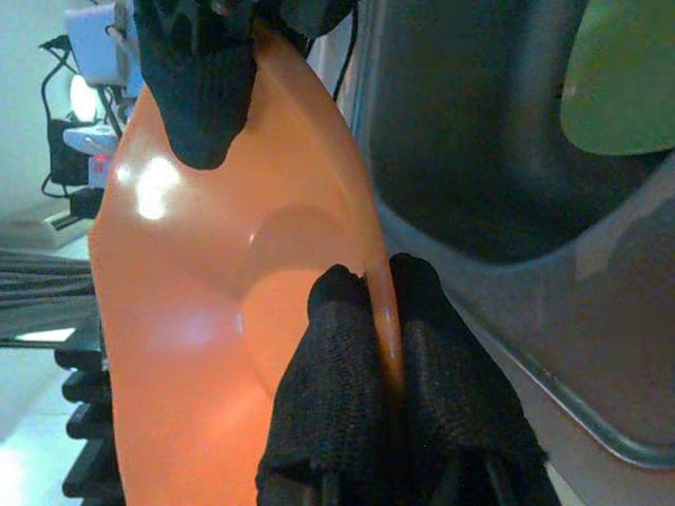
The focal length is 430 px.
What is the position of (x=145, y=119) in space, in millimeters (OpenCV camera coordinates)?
(-83, -57, 178)

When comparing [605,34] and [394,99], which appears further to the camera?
[394,99]

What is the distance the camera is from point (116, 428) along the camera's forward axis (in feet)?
0.698

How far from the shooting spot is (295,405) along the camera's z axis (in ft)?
0.199

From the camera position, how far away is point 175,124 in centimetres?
11.5

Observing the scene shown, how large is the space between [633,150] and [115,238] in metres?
0.326

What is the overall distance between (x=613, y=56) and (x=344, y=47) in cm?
26.8

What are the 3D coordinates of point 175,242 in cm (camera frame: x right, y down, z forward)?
(-8.4, -0.6, 21.5)

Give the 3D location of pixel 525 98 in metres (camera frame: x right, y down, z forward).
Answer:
(0.181, -0.153, 0.410)

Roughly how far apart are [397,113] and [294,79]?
13.39 inches

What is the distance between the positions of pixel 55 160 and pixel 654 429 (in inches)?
22.73

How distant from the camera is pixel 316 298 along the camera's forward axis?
8.0 centimetres

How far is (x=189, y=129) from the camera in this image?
113 mm

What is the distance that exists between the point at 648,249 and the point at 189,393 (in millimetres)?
207

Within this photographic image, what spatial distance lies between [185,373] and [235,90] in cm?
16.9

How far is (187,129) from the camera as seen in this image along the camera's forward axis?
0.114 metres

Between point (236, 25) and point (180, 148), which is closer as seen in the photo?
point (236, 25)

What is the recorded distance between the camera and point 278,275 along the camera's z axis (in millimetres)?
185

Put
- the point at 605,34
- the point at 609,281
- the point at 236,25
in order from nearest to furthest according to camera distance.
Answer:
the point at 236,25
the point at 609,281
the point at 605,34

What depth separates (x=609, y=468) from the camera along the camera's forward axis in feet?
0.352

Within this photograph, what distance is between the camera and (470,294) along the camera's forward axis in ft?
0.601

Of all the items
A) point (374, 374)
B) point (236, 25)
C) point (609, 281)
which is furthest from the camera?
point (609, 281)

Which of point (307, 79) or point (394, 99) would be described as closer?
point (307, 79)
